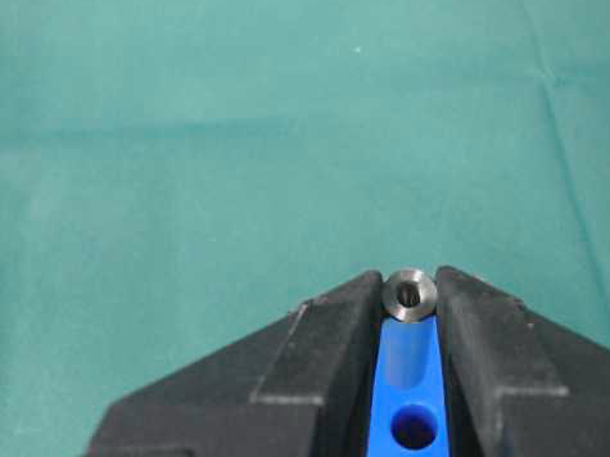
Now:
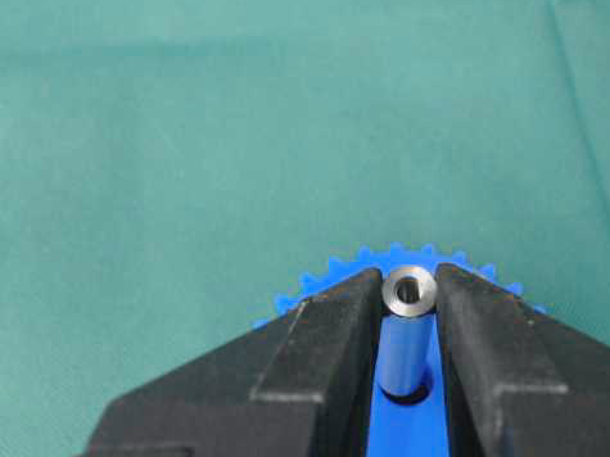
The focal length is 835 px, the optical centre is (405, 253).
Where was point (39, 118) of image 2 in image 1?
[85, 190]
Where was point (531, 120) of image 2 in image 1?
[526, 192]
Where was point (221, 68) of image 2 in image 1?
[248, 146]
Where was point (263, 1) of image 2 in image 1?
[287, 86]
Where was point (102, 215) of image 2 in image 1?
[141, 277]
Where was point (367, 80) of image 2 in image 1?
[380, 156]
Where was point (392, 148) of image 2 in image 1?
[401, 217]
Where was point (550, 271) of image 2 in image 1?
hidden
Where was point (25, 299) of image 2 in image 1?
[71, 353]
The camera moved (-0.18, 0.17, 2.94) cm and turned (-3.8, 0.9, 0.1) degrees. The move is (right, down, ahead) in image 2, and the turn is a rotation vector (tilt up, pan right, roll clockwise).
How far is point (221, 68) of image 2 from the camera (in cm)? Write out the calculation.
In image 1: (248, 146)
Lens distortion: small
With the camera's turn undone = (248, 146) rotated by (3.8, -0.9, -0.1) degrees = (232, 89)
Parallax in y = 89 - 68 = 21 px
Pixels from centre = 89 - 253 = -164 px
Depth = (focal length * move down - pixels from centre * move ahead) / parallax = (835 * 0.17 - (-164) * 2.94) / 21 = (141.95 - (-482.16)) / 21 = 624.11 / 21 = 29.7 cm
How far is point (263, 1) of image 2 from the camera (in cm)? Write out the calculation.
In image 1: (287, 86)
Lens distortion: small
With the camera's turn undone = (287, 86) rotated by (3.8, -0.9, -0.1) degrees = (271, 27)
Parallax in y = 27 - 1 = 26 px
Pixels from centre = 27 - 253 = -226 px
Depth = (focal length * move down - pixels from centre * move ahead) / parallax = (835 * 0.17 - (-226) * 2.94) / 26 = (141.95 - (-664.44)) / 26 = 806.39 / 26 = 31.0 cm
